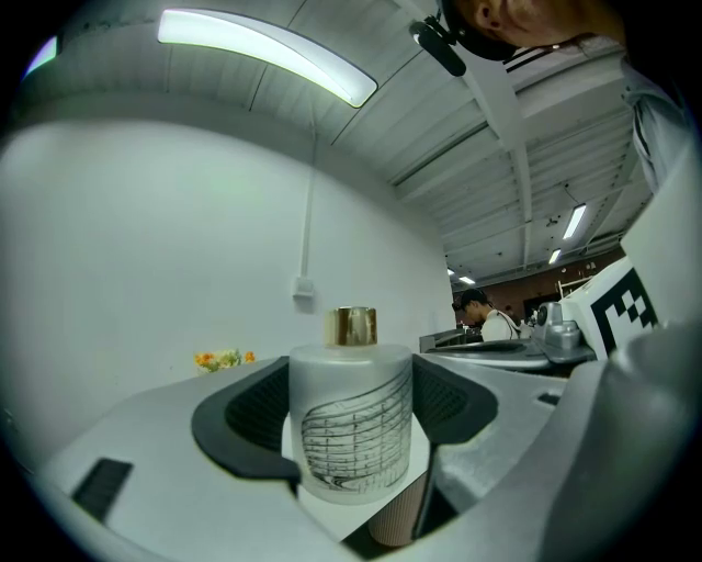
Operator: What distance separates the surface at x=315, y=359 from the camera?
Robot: 6 cm
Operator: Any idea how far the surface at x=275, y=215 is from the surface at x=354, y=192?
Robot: 68 cm
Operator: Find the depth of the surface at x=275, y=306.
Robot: 65 cm
